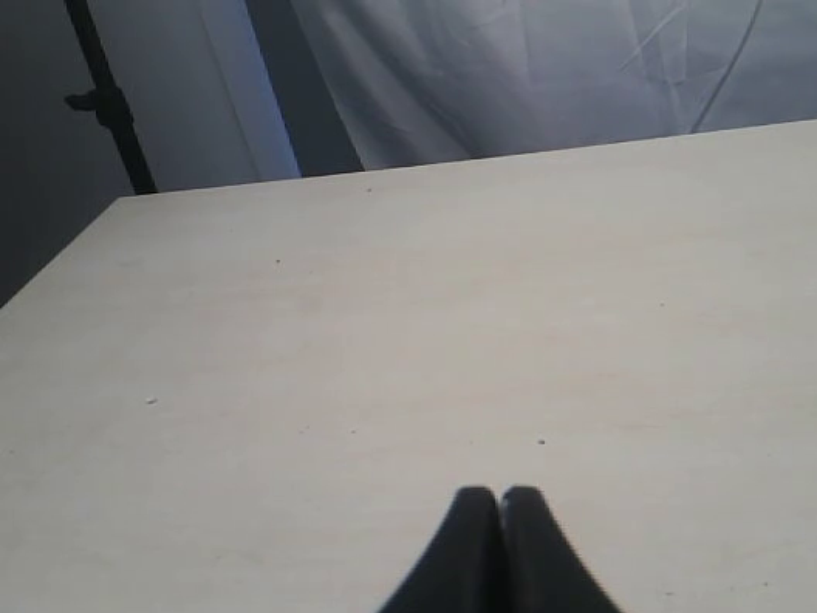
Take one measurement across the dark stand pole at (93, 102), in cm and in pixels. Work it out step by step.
Actual size ~ 5.1 cm
Opposite edges: (76, 110), (121, 92)
Size in pixels = sqrt((121 - 76)**2 + (110 - 92)**2) = 48 px
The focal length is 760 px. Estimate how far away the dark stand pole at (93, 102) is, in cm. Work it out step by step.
Depth = focal length * actual size / size in pixels = 760 * 5.1 / 48 = 80.7 cm
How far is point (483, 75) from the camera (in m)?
0.81
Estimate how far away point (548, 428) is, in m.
0.38
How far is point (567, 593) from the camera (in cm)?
8.5
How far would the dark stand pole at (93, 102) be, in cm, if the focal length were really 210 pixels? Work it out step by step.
Depth = focal length * actual size / size in pixels = 210 * 5.1 / 48 = 22.3 cm
